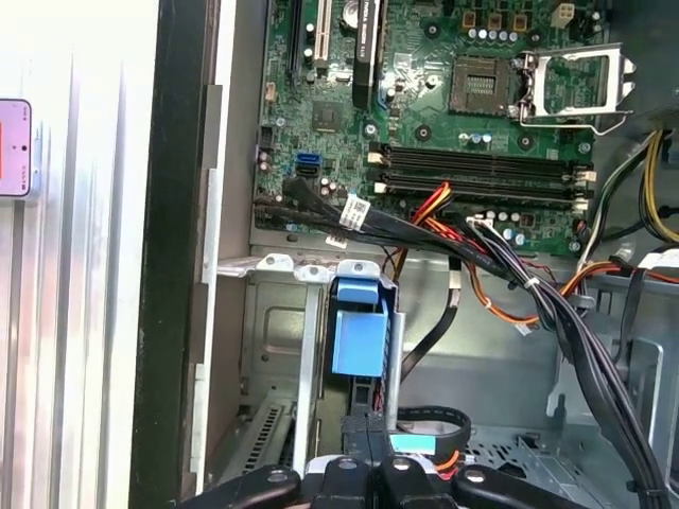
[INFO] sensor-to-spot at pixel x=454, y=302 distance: 10.4 in
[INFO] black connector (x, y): x=361, y=437
